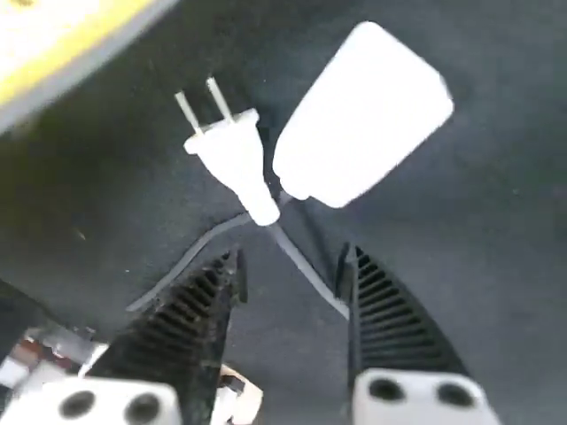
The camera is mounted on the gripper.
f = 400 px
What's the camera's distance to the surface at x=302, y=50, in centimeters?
About 12.2cm
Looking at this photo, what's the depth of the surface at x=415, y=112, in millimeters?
About 113mm
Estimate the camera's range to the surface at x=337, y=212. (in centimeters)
About 16.0cm
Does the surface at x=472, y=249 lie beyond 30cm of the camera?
No
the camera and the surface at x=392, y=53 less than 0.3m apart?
Yes
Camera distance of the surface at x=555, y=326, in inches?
About 7.3in
